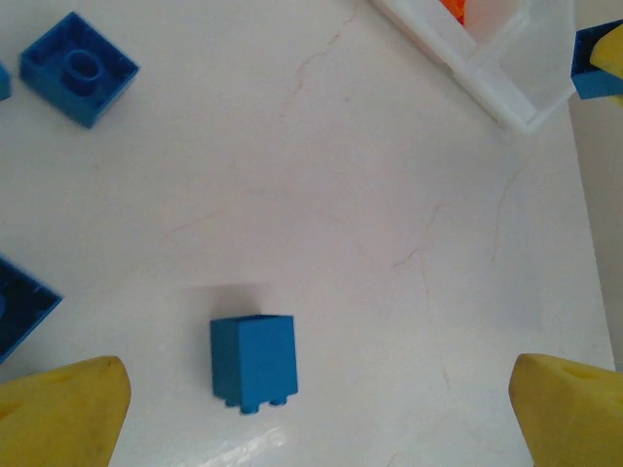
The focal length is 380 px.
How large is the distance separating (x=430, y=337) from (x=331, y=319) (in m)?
0.107

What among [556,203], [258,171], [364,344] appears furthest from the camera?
[556,203]

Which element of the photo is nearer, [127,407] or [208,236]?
[127,407]

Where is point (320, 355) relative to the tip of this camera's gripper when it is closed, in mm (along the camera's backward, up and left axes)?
(-145, -42, -4)

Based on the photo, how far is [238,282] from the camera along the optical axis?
211mm

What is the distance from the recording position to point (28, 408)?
2.67 inches

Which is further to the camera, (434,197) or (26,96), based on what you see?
(434,197)

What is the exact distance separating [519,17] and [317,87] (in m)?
0.199

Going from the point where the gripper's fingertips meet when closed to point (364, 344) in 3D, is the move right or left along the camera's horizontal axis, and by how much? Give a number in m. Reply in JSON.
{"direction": "right", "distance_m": 0.035}

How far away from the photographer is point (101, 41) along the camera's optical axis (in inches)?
6.40

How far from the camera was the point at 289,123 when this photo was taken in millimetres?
250

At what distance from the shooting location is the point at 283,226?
0.771ft

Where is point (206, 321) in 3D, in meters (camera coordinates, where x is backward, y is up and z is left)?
(-0.197, -0.046, 0.054)

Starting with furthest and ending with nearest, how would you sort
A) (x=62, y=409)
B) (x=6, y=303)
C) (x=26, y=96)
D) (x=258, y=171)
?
(x=258, y=171) > (x=26, y=96) > (x=6, y=303) > (x=62, y=409)

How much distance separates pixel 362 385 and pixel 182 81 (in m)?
0.219

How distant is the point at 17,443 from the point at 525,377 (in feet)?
0.330

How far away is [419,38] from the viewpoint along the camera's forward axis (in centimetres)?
33.4

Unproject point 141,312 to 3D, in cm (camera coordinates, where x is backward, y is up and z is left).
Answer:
(-17.8, -3.7, 8.0)

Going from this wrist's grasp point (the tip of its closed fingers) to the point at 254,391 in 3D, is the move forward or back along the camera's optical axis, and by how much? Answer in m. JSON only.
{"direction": "forward", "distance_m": 0.081}

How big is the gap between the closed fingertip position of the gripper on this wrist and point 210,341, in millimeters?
118

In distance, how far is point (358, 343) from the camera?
260 millimetres

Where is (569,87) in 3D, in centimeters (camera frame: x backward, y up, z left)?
(-39.0, 15.0, -26.6)

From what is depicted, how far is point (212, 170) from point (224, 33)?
8.7cm

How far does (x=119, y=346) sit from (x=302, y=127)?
168mm

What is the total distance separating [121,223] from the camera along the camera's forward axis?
17.8cm

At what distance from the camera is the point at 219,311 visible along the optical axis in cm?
20.2

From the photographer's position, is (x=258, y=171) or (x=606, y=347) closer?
(x=258, y=171)
